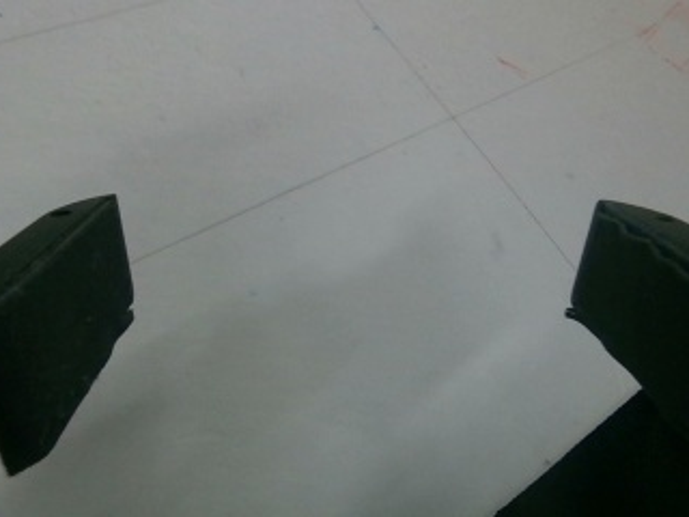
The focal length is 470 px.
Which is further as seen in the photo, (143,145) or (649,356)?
(143,145)

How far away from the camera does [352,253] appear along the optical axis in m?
0.14

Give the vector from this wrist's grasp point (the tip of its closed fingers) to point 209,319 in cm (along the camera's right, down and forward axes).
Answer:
(-3.7, 2.2, 2.0)

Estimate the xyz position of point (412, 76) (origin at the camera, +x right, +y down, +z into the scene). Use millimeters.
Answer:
(26, -70, 180)

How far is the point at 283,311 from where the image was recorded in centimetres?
13.3

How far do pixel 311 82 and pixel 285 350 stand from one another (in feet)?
0.32

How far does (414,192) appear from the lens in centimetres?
15.9

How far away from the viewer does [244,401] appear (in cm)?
12.1

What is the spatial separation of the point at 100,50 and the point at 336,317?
0.399 ft

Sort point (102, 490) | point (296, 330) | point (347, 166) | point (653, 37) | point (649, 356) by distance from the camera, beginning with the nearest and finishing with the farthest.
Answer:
1. point (649, 356)
2. point (102, 490)
3. point (296, 330)
4. point (347, 166)
5. point (653, 37)

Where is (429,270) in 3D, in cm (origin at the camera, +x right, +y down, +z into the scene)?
(2.7, 0.4, 14.9)

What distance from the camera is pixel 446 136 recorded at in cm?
17.2

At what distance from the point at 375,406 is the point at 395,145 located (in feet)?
0.29

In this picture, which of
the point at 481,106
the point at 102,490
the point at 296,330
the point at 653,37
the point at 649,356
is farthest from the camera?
the point at 653,37

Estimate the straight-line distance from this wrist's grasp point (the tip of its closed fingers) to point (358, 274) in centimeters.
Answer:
3.7

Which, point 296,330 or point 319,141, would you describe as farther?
point 319,141

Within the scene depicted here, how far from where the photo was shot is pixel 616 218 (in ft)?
0.26

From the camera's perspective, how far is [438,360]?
0.450 feet

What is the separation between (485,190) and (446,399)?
0.07m

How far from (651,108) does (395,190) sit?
12.6cm

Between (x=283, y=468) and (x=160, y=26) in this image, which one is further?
(x=160, y=26)

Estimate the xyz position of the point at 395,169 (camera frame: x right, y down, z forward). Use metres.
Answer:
(0.017, -0.031, 0.161)

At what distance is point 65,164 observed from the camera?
13.7 centimetres

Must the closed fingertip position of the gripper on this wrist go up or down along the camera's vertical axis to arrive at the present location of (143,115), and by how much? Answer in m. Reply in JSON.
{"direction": "up", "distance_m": 0.042}

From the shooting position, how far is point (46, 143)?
0.14 meters

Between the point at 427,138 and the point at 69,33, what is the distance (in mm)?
129

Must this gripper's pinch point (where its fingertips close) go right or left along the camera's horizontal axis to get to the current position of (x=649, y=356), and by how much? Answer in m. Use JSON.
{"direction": "right", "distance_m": 0.049}
